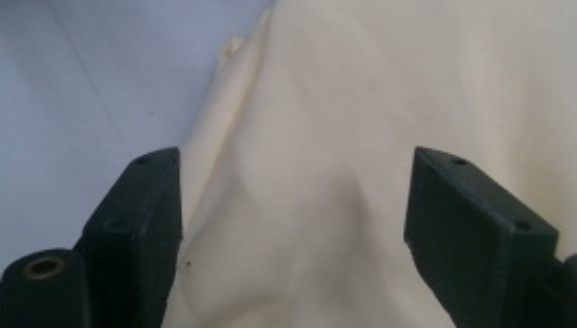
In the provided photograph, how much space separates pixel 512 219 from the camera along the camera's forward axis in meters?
0.072

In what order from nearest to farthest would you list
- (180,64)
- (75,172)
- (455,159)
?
1. (455,159)
2. (75,172)
3. (180,64)

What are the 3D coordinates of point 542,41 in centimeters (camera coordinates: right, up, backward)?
(10.5, 5.1, -19.9)

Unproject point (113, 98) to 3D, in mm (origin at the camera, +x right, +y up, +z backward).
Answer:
(-78, 29, -198)

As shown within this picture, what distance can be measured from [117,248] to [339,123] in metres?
0.121

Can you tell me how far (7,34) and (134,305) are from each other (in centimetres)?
20.1

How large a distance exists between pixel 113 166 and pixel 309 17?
10.3 centimetres

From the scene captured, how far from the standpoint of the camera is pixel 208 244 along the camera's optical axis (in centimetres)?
16.4

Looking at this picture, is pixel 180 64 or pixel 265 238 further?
pixel 180 64

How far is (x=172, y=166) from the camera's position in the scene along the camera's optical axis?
99 millimetres

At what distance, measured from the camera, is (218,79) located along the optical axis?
18.9 centimetres

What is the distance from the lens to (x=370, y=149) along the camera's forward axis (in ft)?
0.572

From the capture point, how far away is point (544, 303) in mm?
69

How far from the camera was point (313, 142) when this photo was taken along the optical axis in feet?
0.573

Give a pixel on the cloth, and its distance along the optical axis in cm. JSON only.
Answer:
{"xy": [493, 39], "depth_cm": 20.0}

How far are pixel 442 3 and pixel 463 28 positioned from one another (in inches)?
0.60

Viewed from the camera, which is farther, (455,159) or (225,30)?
(225,30)

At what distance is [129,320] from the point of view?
73mm
